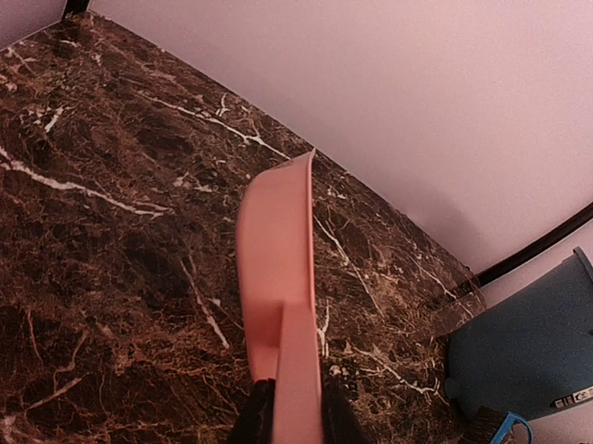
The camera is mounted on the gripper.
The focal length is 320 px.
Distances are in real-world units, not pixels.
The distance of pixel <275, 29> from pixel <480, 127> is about 41.3 centimetres.
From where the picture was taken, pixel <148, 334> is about 20.9 centimetres away.
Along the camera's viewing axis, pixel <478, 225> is 70.0 centimetres out.
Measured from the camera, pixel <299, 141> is 51.9 centimetres away.
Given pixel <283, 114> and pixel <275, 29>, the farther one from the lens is pixel <283, 114>.
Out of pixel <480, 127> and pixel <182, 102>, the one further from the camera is pixel <480, 127>.
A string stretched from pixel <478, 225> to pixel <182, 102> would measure 71.2 centimetres.
